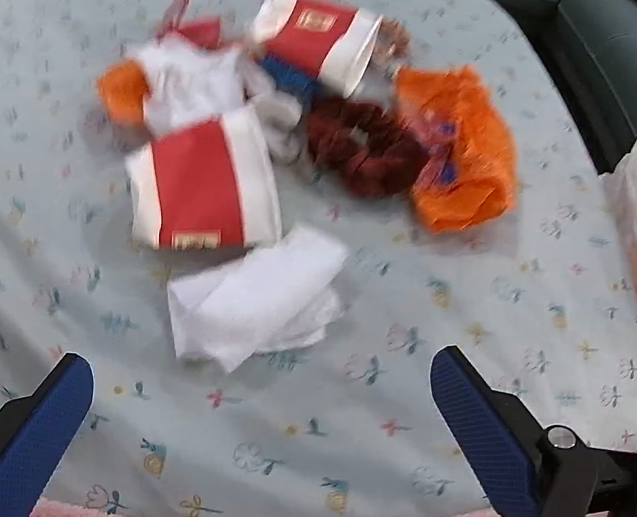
- the spot at pixel (235, 451) distance from lens: 20.1 centimeters
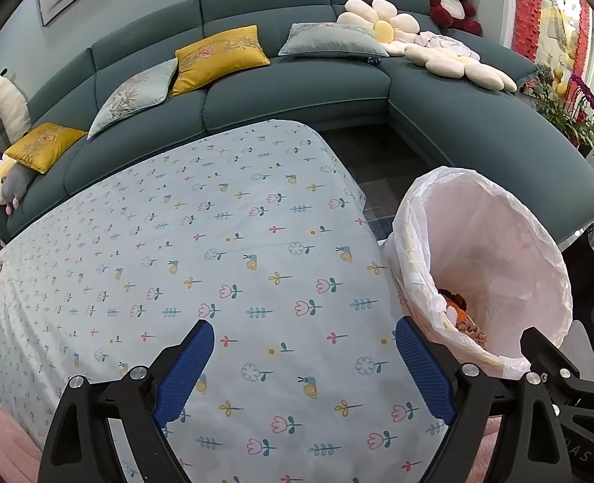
- the spot at pixel (397, 244) distance from lens: 22.6 centimeters
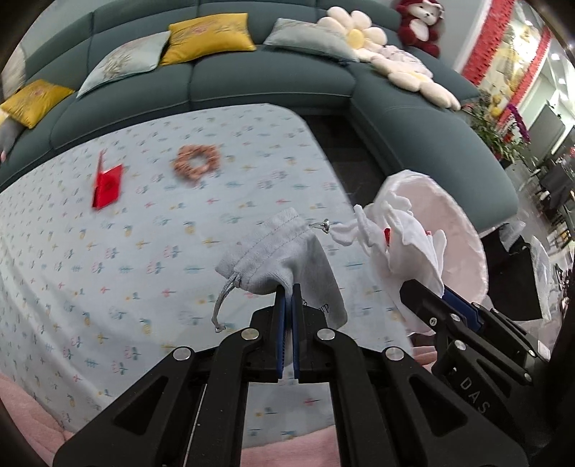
- the spot at pixel (107, 217) distance from lens: 25.2 centimeters
